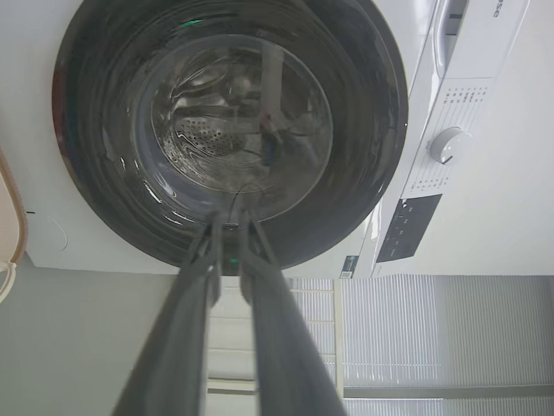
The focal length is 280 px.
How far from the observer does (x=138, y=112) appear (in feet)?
1.335

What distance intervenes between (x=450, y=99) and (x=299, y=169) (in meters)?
0.241

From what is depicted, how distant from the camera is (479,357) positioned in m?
1.730

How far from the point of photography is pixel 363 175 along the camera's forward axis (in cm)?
43.5

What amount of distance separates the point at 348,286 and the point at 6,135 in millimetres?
1781

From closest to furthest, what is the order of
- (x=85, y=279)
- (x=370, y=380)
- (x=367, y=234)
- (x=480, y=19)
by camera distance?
(x=480, y=19) < (x=367, y=234) < (x=85, y=279) < (x=370, y=380)

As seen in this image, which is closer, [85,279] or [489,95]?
[489,95]

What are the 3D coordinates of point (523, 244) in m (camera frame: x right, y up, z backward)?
(0.528, -0.077, -0.657)

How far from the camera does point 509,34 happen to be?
0.397 metres

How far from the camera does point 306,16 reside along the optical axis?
0.324m

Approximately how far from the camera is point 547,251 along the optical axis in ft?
2.239

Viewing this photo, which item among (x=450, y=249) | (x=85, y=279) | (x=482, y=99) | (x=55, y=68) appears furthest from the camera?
(x=85, y=279)

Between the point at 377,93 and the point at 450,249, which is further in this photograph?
the point at 450,249

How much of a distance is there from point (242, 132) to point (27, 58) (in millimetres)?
324

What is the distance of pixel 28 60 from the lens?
0.337 meters

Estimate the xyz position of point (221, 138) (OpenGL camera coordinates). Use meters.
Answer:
(-0.096, 0.118, -0.473)

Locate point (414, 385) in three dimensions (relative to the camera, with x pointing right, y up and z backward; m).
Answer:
(0.778, -1.006, -1.701)

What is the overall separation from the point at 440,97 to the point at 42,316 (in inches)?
37.21

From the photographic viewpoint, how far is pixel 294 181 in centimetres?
48.6

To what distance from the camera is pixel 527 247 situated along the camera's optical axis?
66.5 cm

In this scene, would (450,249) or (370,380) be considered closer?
(450,249)

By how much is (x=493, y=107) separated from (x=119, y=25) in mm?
540

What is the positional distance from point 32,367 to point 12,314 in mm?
159
